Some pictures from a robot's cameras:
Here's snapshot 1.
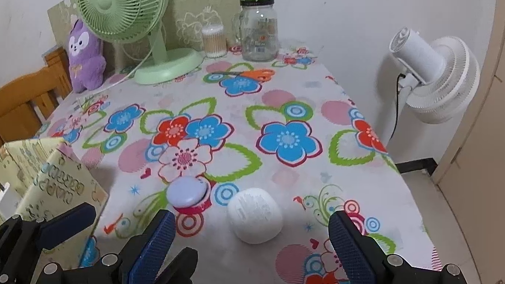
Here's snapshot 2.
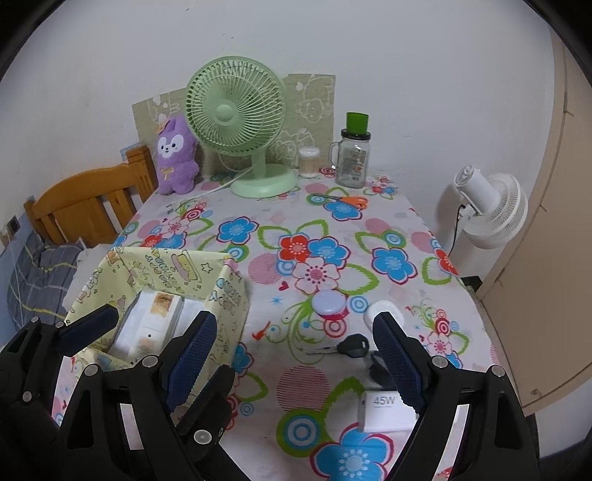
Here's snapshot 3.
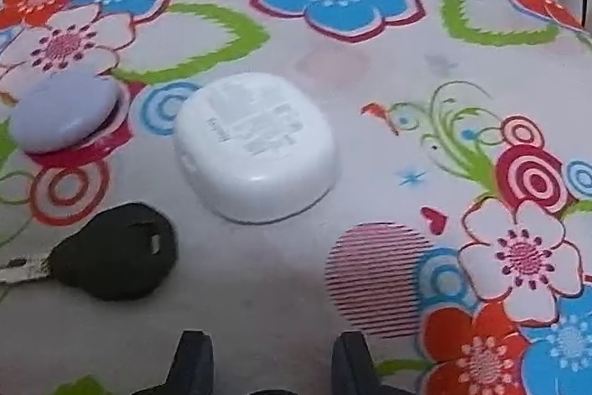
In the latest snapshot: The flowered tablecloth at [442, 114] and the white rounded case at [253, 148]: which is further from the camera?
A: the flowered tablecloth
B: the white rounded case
A
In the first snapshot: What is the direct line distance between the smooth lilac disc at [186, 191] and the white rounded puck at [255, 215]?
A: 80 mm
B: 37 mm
A
